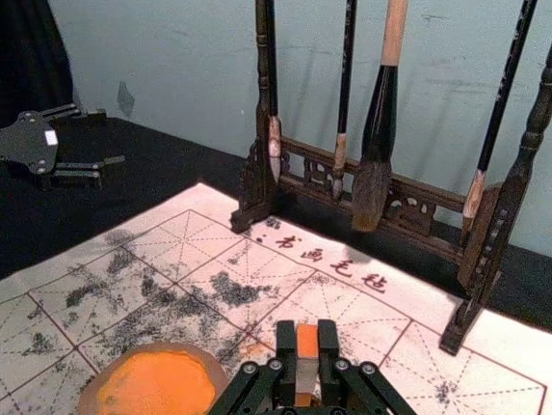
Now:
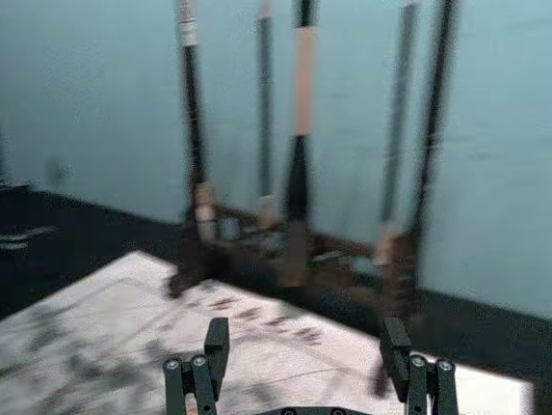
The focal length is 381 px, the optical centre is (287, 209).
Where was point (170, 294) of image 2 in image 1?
[235, 228]
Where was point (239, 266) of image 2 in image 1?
[304, 205]
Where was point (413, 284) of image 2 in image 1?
[503, 240]
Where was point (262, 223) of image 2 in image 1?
[336, 162]
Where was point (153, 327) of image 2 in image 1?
[220, 259]
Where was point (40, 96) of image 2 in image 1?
[108, 19]
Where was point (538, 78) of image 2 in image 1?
out of view
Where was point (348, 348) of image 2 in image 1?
[417, 300]
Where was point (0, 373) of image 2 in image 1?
[85, 290]
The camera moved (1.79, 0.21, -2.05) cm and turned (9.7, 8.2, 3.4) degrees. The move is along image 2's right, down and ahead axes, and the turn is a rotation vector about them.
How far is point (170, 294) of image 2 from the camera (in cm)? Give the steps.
Match in image 1: (235, 228)
Lens distortion: small
Without the rotation = (235, 228) rotated by (-9.7, -8.2, -3.4) degrees = (179, 300)
Parallax in x = 179 - 170 = 9 px, too small to triangulate
Depth: about 43.1 cm
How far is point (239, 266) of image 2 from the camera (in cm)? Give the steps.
Match in image 1: (304, 205)
Lens distortion: small
Without the rotation = (304, 205) rotated by (-9.7, -8.2, -3.4) degrees = (251, 271)
Parallax in x = 251 - 239 = 12 px
Pixels from centre = 251 - 287 = -36 px
Depth = (focal length * move right - pixels from centre * move ahead) / parallax = (381 * 1.79 - (-36) * (-2.05)) / 12 = (681.99 - 73.8) / 12 = 608.19 / 12 = 50.7 cm
